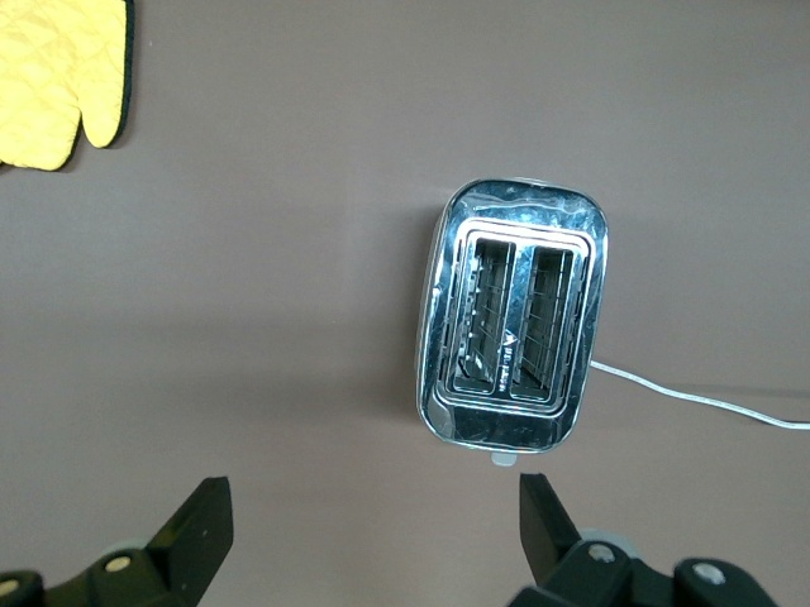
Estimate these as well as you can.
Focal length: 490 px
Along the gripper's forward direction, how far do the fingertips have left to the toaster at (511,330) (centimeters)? Approx. 28 centimeters
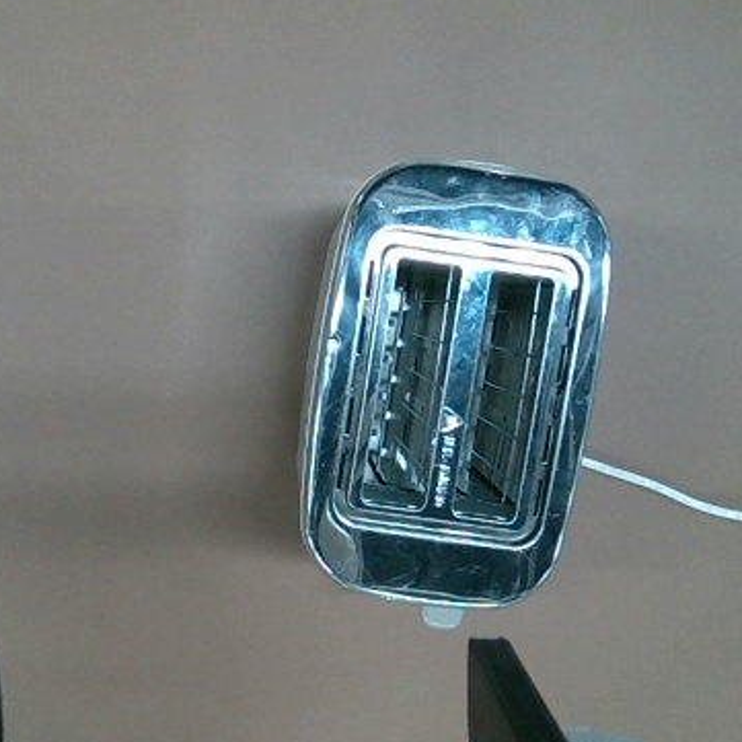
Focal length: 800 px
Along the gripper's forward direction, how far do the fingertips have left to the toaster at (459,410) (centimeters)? Approx. 28 centimeters
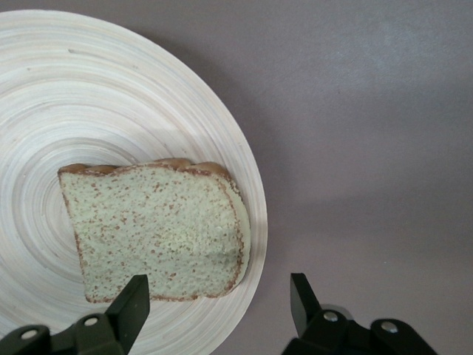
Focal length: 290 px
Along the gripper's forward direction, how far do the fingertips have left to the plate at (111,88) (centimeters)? Approx. 5 centimeters
